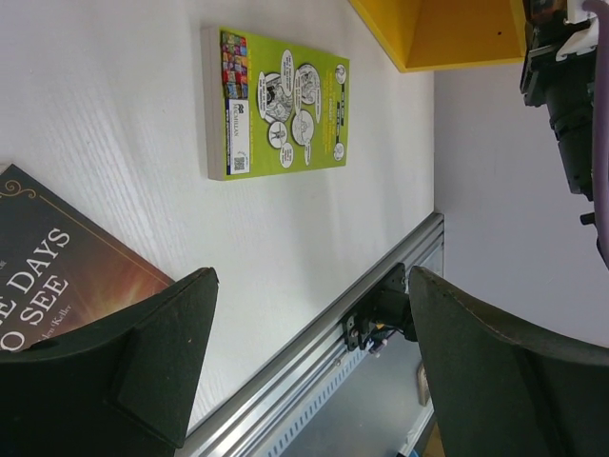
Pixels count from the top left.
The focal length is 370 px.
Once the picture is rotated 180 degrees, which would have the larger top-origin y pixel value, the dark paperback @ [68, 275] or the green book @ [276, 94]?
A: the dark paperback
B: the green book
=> B
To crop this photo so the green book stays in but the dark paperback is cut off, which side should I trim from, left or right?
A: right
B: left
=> B
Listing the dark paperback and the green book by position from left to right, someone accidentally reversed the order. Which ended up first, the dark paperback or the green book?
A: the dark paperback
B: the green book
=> B
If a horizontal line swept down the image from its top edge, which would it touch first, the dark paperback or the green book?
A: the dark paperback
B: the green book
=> B
